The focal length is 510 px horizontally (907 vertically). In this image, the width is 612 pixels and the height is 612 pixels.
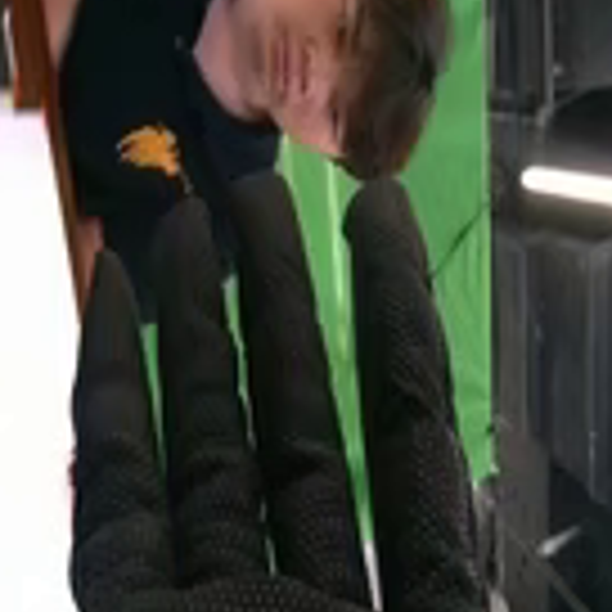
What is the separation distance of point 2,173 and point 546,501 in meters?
3.106

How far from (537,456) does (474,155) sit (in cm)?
174.7

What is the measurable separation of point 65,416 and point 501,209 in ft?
9.571

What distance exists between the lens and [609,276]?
2.366 m

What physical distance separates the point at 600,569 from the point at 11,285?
3050mm

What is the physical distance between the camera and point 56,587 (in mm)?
314

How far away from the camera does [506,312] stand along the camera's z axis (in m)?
3.030

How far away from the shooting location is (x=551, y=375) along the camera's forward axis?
2768 millimetres

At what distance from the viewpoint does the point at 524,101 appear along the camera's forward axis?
276.5cm

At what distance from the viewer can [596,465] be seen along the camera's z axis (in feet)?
8.404

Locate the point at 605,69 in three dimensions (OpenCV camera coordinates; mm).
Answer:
(1302, -577, 2341)

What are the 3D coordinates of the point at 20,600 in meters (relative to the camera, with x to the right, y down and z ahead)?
(-0.155, 0.090, 0.260)

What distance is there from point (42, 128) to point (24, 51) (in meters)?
0.036

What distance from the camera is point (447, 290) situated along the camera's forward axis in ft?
5.169

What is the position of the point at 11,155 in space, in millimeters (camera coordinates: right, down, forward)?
(-196, -57, 327)

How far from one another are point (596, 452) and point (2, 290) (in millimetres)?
2795

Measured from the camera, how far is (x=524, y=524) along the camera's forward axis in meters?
3.134

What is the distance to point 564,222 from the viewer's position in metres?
2.598
